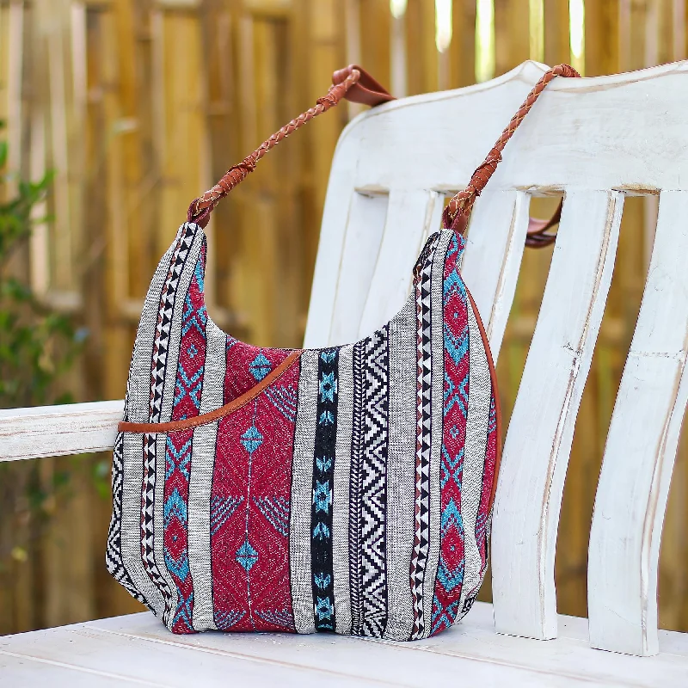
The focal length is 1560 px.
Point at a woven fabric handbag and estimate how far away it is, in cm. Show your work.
Pixel: (312, 448)
Edges: (205, 629), (562, 65)
Size in pixels = sqrt((562 - 205)**2 + (629 - 65)**2) = 667 px
Physical size ~ 59.8 cm
Distance = focal length * physical size / size in pixels = 1560 * 59.8 / 667 = 139.9 cm
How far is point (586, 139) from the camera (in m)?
1.457
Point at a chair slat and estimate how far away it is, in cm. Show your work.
Pixel: (550, 414)
Edges: (509, 631), (592, 191)
Size in pixels = sqrt((592 - 509)**2 + (631 - 191)**2) = 448 px
Physical size ~ 41.7 cm
Distance = focal length * physical size / size in pixels = 1560 * 41.7 / 448 = 145.2 cm
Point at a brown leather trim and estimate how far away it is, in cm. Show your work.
Pixel: (495, 399)
Edges: (466, 287), (490, 509)
Size in pixels = sqrt((490 - 466)**2 + (509 - 287)**2) = 223 px
Physical size ~ 20.0 cm
Distance = focal length * physical size / size in pixels = 1560 * 20.0 / 223 = 139.9 cm
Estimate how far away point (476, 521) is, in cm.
140.1
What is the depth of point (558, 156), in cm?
147.7
